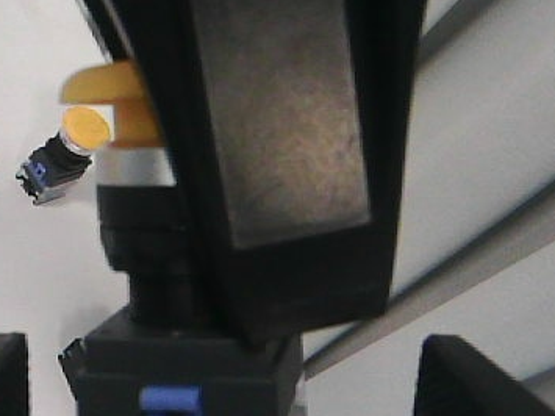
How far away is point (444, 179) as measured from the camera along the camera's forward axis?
47.9 cm

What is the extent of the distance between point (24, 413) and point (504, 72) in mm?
395

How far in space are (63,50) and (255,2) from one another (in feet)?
2.087

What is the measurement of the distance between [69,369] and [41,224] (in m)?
0.119

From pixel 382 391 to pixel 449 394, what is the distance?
45.0cm

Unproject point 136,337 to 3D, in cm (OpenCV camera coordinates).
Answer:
(-2.1, 1.9, 11.4)

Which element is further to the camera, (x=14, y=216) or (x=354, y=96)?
(x=14, y=216)

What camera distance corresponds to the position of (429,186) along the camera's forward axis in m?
0.487

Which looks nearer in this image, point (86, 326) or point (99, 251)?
point (86, 326)

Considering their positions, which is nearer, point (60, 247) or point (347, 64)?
point (347, 64)

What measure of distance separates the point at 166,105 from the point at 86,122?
463 millimetres

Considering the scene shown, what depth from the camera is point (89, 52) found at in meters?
0.713

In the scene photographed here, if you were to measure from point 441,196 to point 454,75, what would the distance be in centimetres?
7.7

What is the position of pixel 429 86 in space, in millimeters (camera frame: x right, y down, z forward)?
(99, -79, 514)

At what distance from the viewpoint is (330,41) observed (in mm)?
97

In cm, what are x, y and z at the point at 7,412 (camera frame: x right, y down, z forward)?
(-3.6, 2.7, 10.0)

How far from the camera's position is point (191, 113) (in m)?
0.098

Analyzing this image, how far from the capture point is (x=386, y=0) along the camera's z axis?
9.5cm

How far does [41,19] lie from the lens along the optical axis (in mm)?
692

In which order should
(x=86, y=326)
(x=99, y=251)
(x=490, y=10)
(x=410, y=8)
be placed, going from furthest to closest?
1. (x=99, y=251)
2. (x=86, y=326)
3. (x=490, y=10)
4. (x=410, y=8)

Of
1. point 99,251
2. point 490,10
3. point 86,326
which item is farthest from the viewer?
point 99,251

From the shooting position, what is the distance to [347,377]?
0.561 metres

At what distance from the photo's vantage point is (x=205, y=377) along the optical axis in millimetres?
112
